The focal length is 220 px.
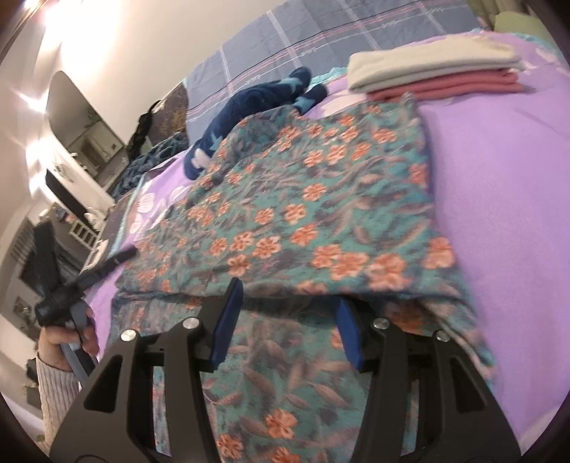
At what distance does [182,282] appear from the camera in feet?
0.603

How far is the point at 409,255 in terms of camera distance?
0.294 feet

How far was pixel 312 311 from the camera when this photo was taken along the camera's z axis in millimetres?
113

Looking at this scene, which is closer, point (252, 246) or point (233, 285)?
point (233, 285)

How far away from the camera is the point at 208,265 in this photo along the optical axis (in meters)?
0.179

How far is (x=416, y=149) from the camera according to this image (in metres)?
0.127

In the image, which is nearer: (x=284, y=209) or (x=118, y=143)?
(x=284, y=209)

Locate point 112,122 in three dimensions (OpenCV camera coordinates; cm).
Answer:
(-153.9, -92.0, 131.6)

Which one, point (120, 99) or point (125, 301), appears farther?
point (120, 99)

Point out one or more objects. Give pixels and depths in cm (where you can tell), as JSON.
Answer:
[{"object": "dark blue star-patterned garment", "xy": [257, 103], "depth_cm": 27.5}, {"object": "grey checked blanket", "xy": [321, 39], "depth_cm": 61.3}, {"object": "sheet", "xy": [499, 185]}]

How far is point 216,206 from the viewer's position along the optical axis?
251mm

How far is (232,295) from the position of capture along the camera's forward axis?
0.099 m

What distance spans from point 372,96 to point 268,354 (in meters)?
0.242

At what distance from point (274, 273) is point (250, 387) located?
72 mm

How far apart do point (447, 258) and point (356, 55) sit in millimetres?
335

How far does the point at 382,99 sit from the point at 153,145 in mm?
1434

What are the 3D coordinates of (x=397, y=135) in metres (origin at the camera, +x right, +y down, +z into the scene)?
(0.090, -0.072, 0.149)

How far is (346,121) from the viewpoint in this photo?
20.3 cm
